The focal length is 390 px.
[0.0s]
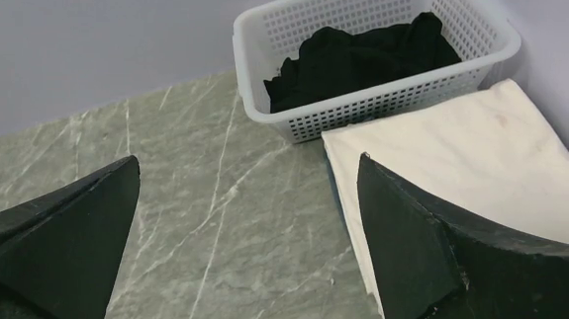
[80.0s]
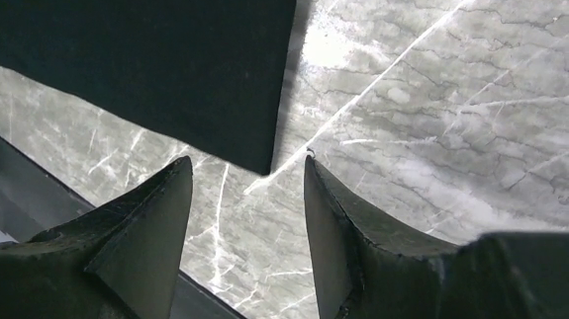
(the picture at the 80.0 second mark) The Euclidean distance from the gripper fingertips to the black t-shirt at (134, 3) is 15 cm.
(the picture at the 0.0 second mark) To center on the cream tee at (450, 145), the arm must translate right.
